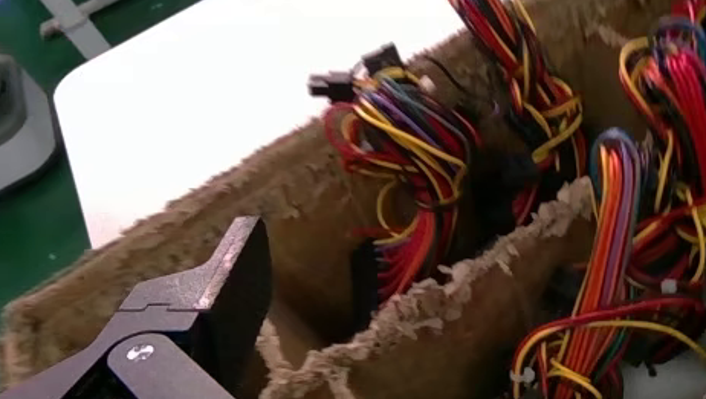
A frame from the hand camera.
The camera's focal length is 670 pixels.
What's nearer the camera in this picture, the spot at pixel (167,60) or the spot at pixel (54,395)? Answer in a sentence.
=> The spot at pixel (54,395) is in front.
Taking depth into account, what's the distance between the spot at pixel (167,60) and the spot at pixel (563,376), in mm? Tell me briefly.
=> Straight line: 800 mm.
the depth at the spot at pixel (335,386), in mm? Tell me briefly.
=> Around 243 mm.
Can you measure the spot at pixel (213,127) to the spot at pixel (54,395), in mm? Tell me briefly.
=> Approximately 724 mm.
